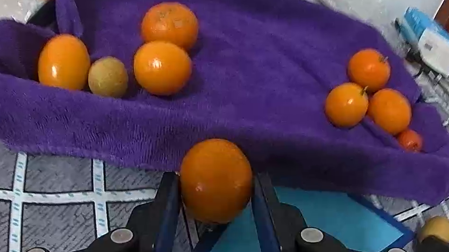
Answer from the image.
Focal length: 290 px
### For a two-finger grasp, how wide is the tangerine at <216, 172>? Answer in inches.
1.2 inches.

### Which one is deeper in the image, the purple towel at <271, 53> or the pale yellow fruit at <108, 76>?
The purple towel.

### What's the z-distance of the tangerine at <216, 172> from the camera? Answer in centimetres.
11.1 centimetres.

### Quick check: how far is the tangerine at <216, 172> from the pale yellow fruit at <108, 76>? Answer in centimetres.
8.3 centimetres.

